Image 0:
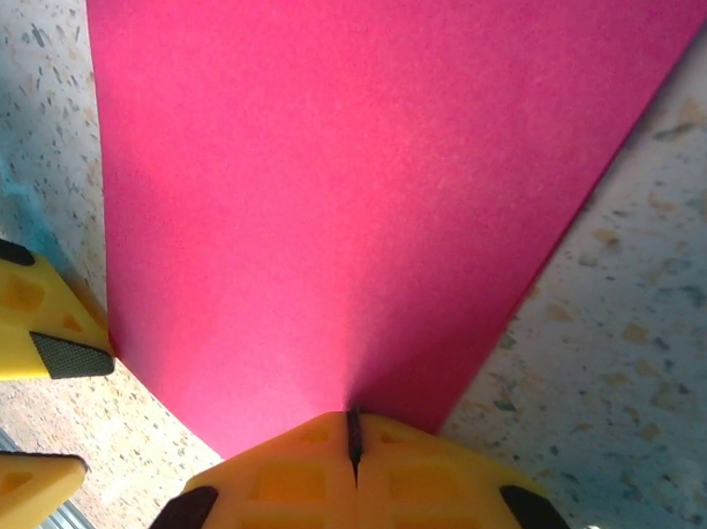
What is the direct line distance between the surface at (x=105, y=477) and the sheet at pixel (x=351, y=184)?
Roughly 207 millimeters

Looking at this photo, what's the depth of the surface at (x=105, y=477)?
Roughly 204 millimeters

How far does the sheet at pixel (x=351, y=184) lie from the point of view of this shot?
Roughly 72 millimeters

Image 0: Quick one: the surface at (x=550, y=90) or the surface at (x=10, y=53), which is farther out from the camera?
The surface at (x=10, y=53)

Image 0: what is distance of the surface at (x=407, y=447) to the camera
Roughly 74 millimeters

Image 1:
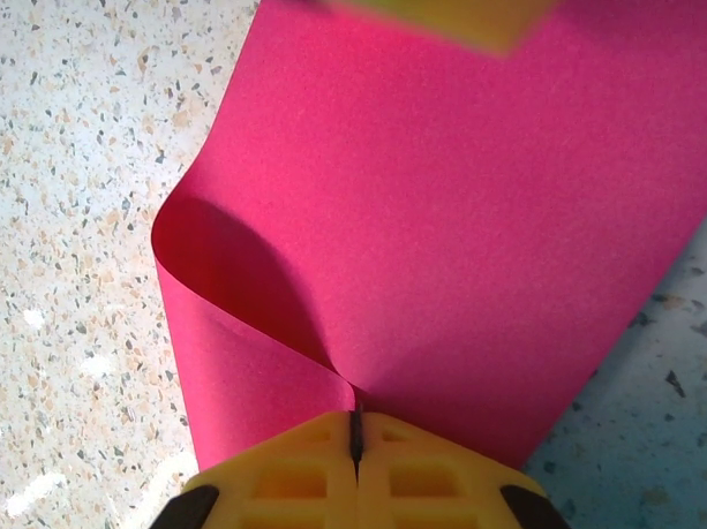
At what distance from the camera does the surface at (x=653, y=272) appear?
Roughly 70 millimeters

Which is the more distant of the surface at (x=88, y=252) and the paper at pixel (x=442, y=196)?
The surface at (x=88, y=252)

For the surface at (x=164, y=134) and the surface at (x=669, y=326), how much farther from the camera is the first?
Roughly 44 millimeters

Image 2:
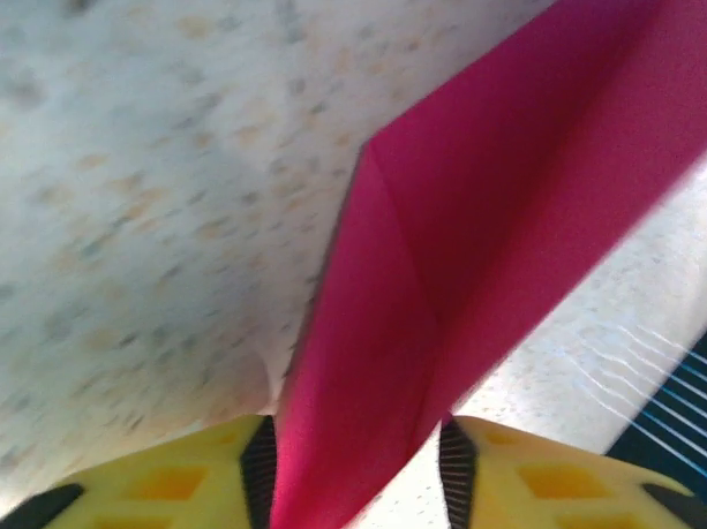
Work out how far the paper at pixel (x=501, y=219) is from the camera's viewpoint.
Roughly 103 millimeters

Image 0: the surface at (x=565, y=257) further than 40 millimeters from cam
Yep

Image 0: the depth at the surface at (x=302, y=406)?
Roughly 100 millimeters

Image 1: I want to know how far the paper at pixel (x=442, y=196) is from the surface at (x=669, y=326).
Roughly 42 millimeters

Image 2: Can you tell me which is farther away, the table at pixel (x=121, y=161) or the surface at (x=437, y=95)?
The surface at (x=437, y=95)

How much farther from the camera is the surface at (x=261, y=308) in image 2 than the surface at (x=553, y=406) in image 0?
20 millimeters

